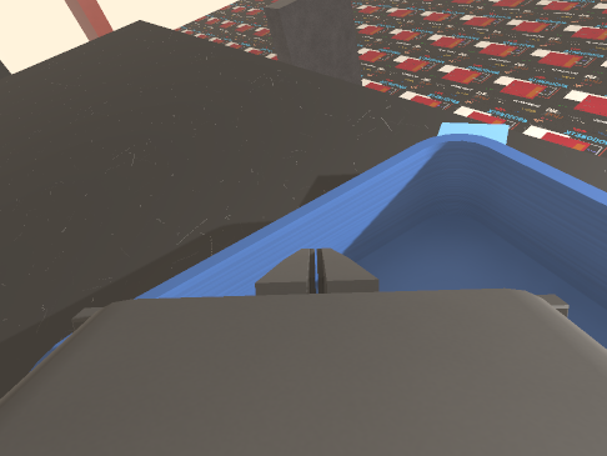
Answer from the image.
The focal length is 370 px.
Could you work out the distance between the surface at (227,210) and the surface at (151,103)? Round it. 0.29 meters.
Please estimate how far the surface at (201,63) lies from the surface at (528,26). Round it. 2.43 meters.
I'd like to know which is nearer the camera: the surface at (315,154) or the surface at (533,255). The surface at (533,255).
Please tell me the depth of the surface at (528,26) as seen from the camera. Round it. 2.19 meters.
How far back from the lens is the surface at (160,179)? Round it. 0.36 meters.
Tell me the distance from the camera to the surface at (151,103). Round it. 0.50 meters.
